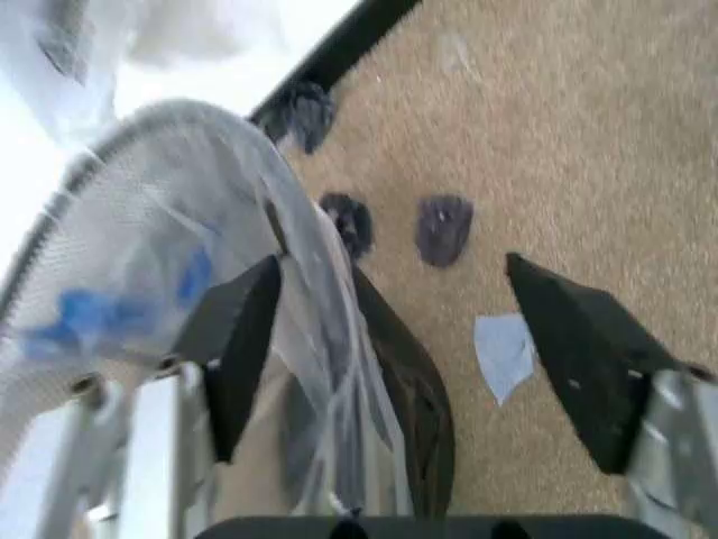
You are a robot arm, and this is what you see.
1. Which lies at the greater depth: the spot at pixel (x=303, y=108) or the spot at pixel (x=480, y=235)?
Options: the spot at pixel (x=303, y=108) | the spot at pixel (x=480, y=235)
the spot at pixel (x=303, y=108)
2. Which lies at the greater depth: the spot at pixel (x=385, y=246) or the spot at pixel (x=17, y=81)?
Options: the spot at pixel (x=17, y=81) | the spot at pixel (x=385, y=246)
the spot at pixel (x=385, y=246)
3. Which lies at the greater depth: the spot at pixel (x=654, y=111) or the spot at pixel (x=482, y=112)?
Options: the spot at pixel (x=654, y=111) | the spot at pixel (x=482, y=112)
the spot at pixel (x=482, y=112)
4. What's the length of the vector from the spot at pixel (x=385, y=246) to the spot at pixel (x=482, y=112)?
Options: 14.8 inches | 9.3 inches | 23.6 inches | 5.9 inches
5.9 inches
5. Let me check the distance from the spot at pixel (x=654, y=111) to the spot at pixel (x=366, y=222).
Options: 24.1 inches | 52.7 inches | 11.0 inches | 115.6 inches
11.0 inches
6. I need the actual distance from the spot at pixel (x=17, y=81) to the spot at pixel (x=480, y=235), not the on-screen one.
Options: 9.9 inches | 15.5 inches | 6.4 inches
15.5 inches
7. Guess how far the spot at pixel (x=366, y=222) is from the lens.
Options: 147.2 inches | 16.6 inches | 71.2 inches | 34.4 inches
16.6 inches
